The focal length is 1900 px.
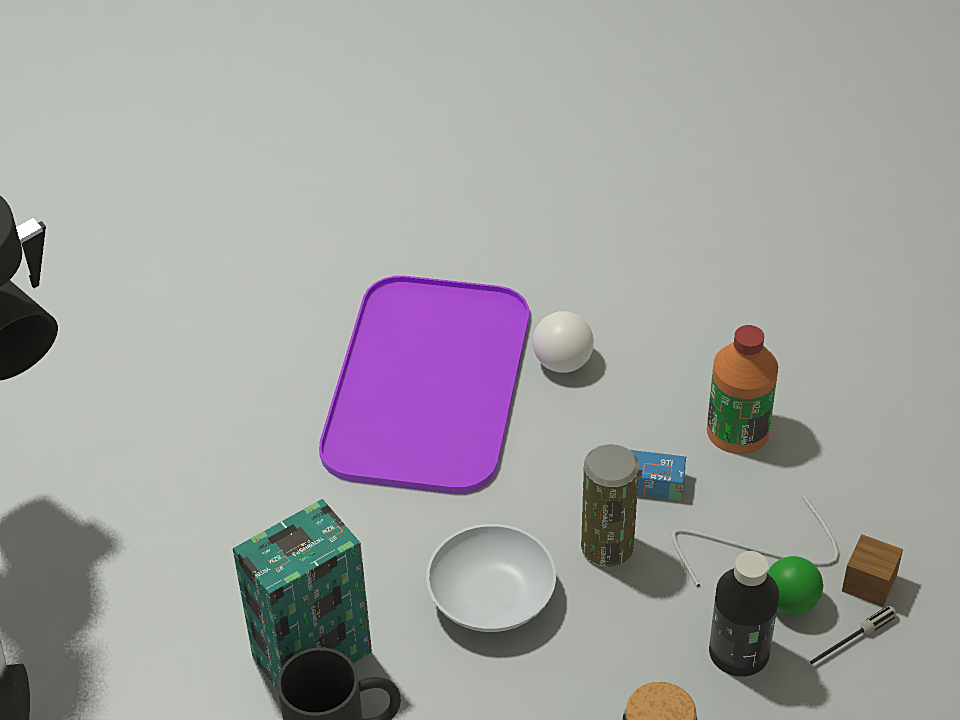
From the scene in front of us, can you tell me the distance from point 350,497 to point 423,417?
0.426 ft

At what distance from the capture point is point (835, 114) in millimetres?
2375

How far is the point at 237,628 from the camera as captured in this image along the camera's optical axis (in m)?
1.857

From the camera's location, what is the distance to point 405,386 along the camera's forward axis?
2.068 m

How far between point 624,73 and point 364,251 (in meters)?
0.457

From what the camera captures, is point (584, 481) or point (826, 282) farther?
point (826, 282)

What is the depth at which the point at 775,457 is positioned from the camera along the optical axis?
1994mm

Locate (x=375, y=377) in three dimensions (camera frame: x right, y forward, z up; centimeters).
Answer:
(-11.4, 207.8, -1.9)

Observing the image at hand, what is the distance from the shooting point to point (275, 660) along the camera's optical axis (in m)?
1.761

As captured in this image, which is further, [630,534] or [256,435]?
[256,435]

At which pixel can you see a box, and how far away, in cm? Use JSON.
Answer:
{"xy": [303, 589], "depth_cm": 169.8}

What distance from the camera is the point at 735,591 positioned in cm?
173.7

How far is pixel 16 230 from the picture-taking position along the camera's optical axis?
1679 mm

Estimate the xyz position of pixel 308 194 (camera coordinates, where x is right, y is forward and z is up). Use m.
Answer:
(-0.207, 2.290, 0.200)

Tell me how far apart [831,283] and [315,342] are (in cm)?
59.1

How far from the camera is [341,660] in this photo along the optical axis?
1.706 metres

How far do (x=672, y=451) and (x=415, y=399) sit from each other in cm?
28.3

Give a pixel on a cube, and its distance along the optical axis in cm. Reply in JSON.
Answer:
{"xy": [872, 570], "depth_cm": 183.8}

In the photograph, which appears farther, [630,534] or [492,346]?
[492,346]
